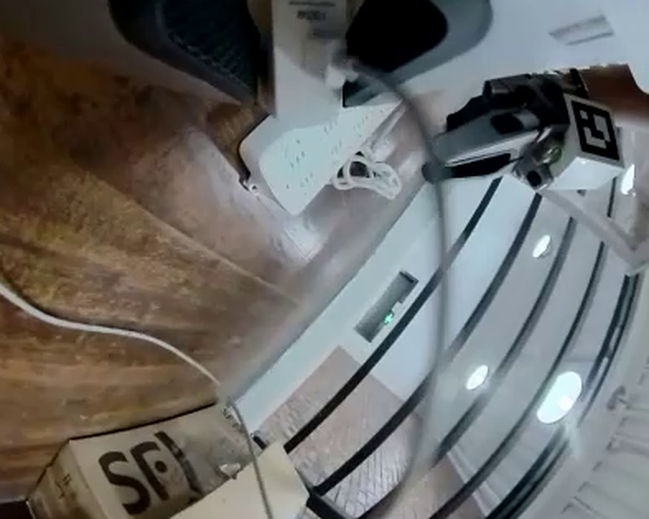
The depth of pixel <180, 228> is 17 centimeters.
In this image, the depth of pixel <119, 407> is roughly 24 centimeters.
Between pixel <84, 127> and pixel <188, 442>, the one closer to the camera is pixel <84, 127>.
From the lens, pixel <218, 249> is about 22 centimeters away.
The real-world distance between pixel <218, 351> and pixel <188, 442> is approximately 20 centimeters.
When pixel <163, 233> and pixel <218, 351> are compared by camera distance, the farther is pixel <218, 351>.
